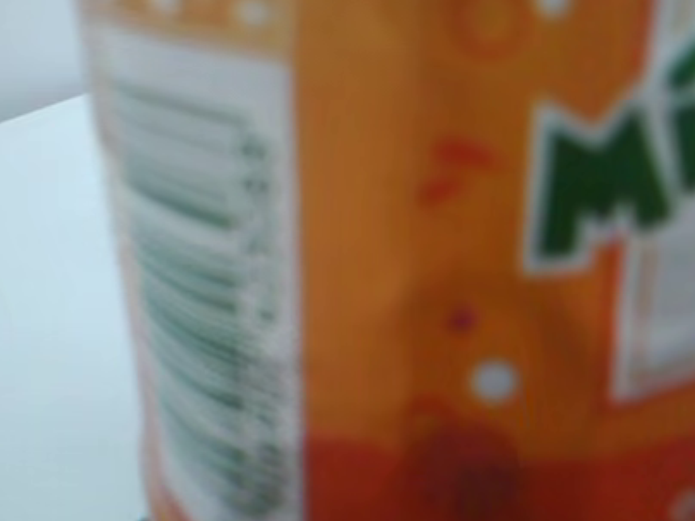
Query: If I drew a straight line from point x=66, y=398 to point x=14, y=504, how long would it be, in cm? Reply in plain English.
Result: About 4.6 cm.
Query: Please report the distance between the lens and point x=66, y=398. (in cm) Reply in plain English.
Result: 27.2 cm, roughly.
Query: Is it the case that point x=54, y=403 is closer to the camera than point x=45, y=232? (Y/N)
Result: Y
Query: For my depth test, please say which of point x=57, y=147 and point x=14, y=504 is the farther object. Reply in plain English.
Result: The farther one is point x=57, y=147.
